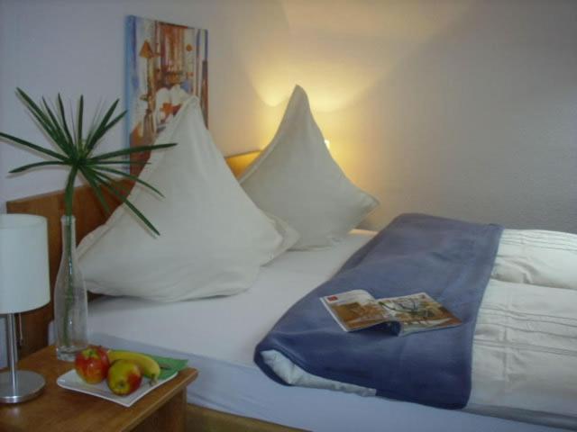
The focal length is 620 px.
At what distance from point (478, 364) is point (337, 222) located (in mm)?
1358

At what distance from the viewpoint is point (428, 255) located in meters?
2.37

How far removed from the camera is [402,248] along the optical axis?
2.49 meters

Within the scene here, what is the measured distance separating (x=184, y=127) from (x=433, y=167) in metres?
2.09

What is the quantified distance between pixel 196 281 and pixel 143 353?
0.35 meters

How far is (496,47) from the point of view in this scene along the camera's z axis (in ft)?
11.8

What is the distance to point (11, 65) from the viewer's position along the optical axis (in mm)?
1783

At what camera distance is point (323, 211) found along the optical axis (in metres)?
2.79

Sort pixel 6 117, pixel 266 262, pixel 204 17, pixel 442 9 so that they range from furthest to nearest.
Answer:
pixel 442 9
pixel 204 17
pixel 266 262
pixel 6 117

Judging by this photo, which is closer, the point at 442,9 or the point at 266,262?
the point at 266,262

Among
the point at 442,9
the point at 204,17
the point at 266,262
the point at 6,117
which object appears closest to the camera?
the point at 6,117

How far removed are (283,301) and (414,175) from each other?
6.84 ft

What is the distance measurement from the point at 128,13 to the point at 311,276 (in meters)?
1.19

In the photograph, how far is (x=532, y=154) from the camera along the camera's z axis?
362 cm

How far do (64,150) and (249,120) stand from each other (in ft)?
6.14

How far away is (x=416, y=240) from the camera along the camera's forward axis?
102 inches

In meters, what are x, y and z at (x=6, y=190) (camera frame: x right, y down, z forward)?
(-0.83, -0.08, 1.82)

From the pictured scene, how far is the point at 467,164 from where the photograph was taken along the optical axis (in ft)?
12.3

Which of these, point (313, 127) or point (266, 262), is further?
point (313, 127)

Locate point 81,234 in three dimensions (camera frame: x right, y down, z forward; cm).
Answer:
(-69, 6, 207)

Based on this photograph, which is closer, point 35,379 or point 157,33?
point 35,379

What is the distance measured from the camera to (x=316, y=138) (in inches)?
116

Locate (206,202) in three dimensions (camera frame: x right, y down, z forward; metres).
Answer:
(-0.28, -0.04, 2.12)
